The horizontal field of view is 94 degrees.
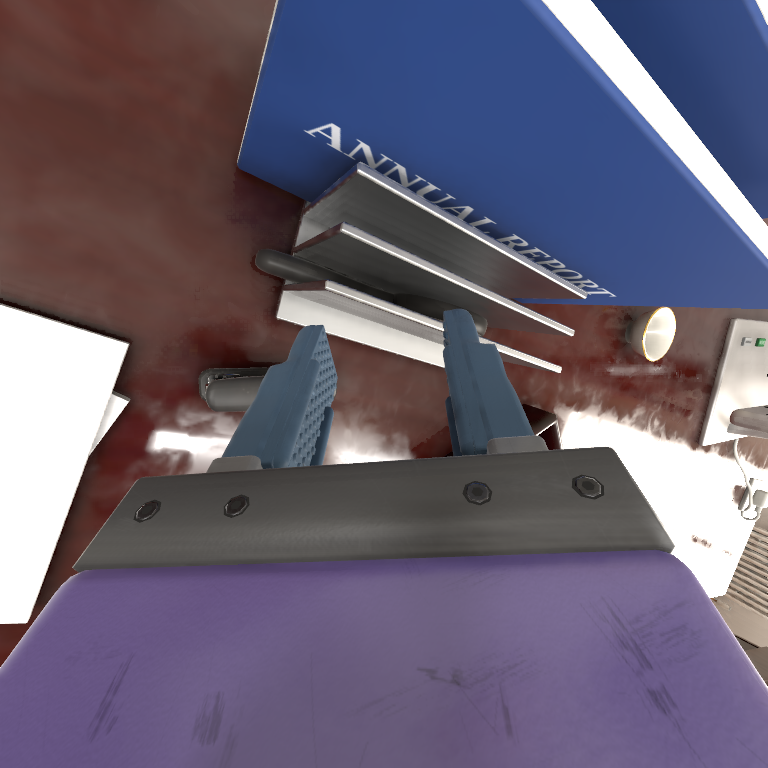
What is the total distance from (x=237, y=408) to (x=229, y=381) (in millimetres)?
20

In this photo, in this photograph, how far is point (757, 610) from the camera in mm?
2578

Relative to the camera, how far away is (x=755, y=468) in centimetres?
85.1

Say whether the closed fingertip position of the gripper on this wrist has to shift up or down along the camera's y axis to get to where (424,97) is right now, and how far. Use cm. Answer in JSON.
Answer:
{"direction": "up", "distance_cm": 8.8}

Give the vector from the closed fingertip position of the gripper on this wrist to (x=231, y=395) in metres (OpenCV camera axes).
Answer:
(-0.108, 0.024, 0.096)

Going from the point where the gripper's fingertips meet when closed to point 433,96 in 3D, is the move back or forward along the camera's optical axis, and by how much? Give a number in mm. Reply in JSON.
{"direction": "back", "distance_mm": 25}

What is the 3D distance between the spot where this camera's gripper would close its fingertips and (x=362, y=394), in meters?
0.190

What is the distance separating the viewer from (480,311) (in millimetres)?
284

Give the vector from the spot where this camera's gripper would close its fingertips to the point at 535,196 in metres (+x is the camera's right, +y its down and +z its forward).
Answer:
(0.072, -0.075, 0.019)

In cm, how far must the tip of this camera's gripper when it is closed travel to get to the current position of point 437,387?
23.3

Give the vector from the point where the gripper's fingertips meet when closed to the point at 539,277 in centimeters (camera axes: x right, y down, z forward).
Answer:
(11.0, -6.0, 10.2)

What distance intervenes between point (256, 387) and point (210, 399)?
31 mm

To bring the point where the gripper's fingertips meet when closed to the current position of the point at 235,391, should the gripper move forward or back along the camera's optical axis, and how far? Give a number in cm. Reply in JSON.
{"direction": "forward", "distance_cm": 9.6}

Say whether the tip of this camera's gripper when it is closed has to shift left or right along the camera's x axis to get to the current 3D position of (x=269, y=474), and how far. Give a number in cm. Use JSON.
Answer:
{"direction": "left", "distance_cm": 2.4}

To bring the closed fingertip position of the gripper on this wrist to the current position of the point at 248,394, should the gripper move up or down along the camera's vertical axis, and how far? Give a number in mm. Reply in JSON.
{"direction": "down", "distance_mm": 24}

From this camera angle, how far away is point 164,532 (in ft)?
0.205

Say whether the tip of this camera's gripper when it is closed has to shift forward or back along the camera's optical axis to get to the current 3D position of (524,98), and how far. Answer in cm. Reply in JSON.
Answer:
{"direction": "back", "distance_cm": 3.6}

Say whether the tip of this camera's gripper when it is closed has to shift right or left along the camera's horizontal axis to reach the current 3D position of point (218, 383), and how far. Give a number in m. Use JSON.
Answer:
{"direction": "left", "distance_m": 0.115}

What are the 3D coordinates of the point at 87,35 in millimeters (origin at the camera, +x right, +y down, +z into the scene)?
(-174, -205, 208)

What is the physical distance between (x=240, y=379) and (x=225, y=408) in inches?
0.89
